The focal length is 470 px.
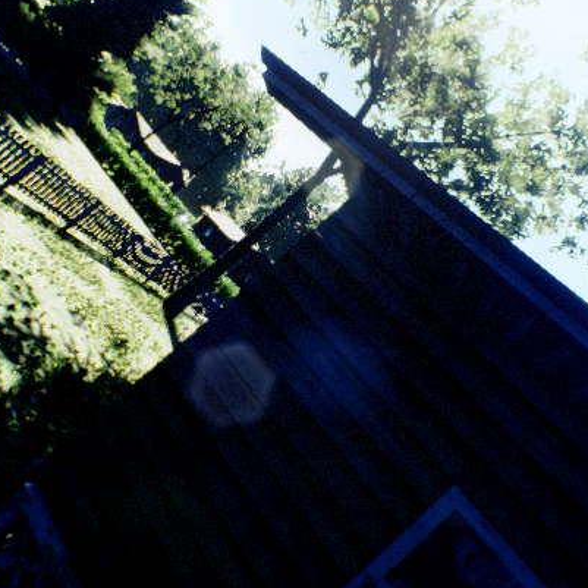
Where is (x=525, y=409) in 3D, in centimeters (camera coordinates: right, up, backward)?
(155, -76, -323)

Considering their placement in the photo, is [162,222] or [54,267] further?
[162,222]

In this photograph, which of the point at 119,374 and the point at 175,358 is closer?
the point at 175,358

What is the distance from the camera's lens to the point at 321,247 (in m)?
3.90

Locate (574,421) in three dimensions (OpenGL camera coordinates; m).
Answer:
(1.82, -0.82, -3.15)

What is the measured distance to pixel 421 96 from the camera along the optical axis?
23.4 m

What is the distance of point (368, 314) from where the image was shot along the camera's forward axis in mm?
3647

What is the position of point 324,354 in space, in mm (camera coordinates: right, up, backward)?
(232, -447, -3628)

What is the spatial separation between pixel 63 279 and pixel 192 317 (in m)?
11.5

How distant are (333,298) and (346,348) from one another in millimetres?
411

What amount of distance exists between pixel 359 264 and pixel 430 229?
3.98ft

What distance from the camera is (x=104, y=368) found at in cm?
945

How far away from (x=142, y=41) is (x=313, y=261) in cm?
3290

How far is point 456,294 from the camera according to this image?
3.47 m

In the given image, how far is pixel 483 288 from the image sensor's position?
2975 mm

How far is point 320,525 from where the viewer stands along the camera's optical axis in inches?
129

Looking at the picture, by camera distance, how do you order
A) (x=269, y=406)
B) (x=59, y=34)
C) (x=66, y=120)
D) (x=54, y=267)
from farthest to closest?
(x=66, y=120)
(x=59, y=34)
(x=54, y=267)
(x=269, y=406)

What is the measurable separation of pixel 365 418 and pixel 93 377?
6800mm

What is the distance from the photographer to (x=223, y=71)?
57343 millimetres

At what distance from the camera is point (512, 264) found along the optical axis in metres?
2.29

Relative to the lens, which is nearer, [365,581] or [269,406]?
[365,581]

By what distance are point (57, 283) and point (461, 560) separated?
1140 cm

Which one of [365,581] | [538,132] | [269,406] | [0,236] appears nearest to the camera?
[365,581]
